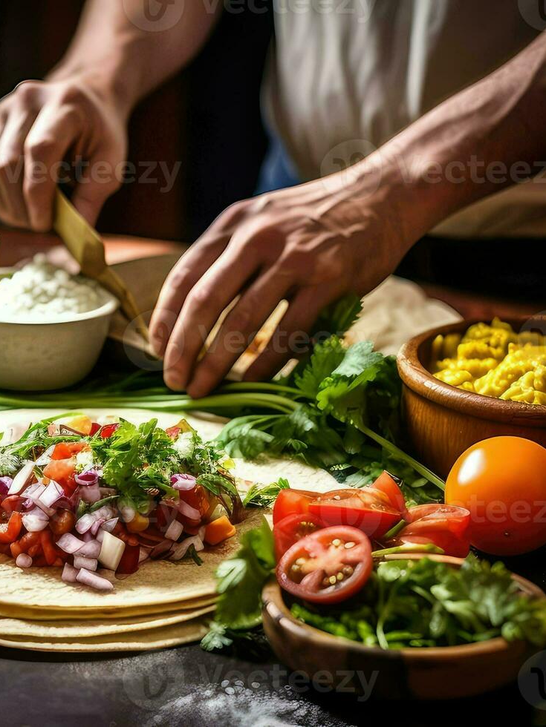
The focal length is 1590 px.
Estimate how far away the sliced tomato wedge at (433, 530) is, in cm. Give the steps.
Opposite edges: (394, 535), (469, 552)
Real span ~ 3.8 cm
Span in the image = sqrt((469 - 394)**2 + (552 - 535)**2) = 77 px
Distance = focal length * real span / span in the image = 1590 * 3.8 / 77 = 78.5 cm
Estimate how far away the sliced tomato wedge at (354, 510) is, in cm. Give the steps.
Opposite edges: (311, 500), (397, 523)
Real span ~ 4.5 cm
Span in the image = sqrt((397 - 311)**2 + (523 - 500)**2) = 89 px
Distance = focal length * real span / span in the image = 1590 * 4.5 / 89 = 80.4 cm
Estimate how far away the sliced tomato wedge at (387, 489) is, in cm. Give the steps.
Opposite edges: (374, 481), (406, 509)
Real span ~ 2.3 cm
Span in the image = sqrt((406 - 374)**2 + (509 - 481)**2) = 43 px
Distance = focal length * real span / span in the image = 1590 * 2.3 / 43 = 85.0 cm
